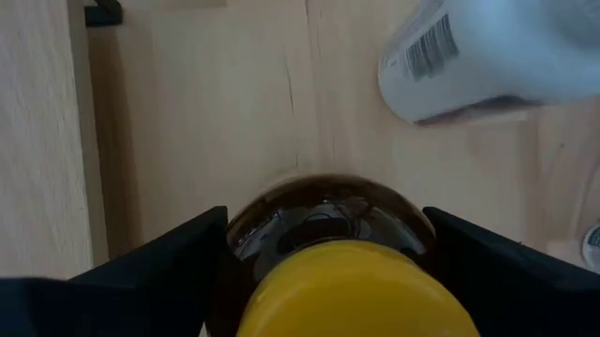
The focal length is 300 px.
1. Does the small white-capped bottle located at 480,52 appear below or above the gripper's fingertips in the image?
above
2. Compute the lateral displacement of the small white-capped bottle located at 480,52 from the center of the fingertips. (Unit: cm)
right 4.7
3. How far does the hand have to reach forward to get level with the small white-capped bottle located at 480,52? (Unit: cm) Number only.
0.8
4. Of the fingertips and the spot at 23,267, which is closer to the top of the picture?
the fingertips
